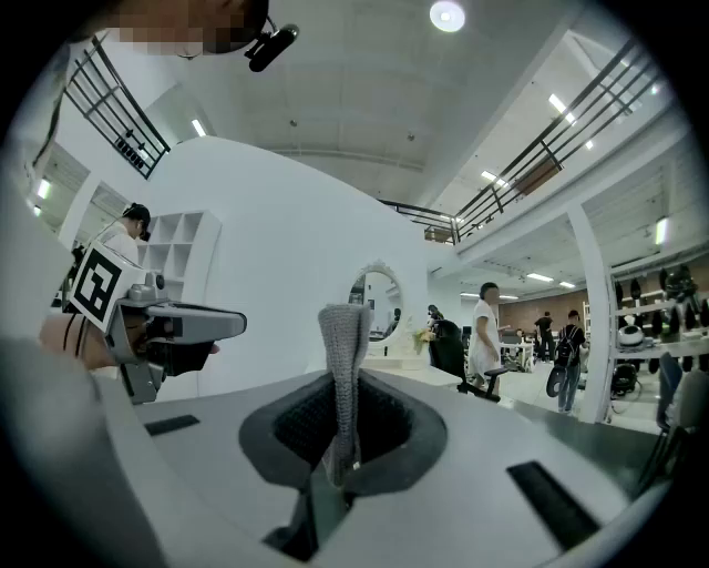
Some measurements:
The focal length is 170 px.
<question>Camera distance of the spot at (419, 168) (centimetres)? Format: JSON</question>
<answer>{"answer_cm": 433.1}</answer>
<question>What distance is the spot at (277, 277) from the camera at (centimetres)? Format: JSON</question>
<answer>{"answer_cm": 134.8}</answer>
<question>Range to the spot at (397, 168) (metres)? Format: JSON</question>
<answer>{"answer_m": 4.555}</answer>
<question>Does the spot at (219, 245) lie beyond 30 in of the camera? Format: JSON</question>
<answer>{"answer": true}</answer>
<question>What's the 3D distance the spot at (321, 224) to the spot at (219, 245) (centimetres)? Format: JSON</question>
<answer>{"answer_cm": 100.9}</answer>
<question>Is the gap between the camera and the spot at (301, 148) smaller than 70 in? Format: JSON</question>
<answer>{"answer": false}</answer>
